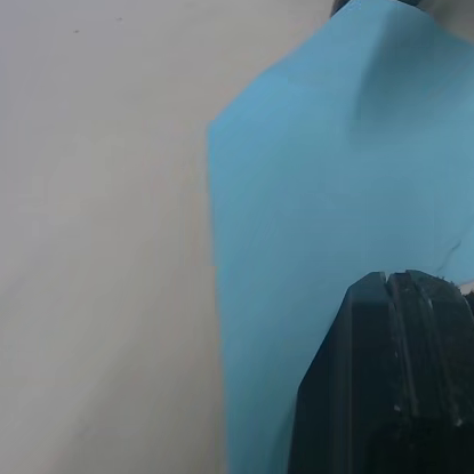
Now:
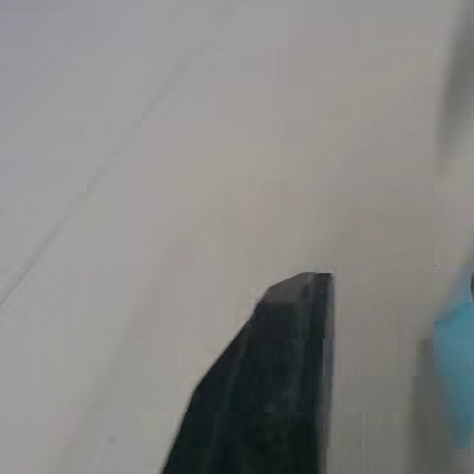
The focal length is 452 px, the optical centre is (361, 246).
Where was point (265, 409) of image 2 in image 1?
on the gripper
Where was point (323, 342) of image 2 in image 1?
on the gripper
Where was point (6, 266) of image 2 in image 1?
out of view
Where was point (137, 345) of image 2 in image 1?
out of view
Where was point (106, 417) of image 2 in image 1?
out of view
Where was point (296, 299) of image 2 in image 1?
on the gripper
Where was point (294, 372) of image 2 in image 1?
on the gripper
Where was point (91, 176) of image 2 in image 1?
out of view
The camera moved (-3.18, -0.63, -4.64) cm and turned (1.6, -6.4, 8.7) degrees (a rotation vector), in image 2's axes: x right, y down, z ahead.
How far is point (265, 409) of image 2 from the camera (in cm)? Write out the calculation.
In image 1: it moves with the camera, so can't triangulate
Estimated depth ≈ 5.8 cm
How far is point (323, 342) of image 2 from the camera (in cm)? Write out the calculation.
In image 1: it moves with the camera, so can't triangulate
Estimated depth ≈ 7.0 cm
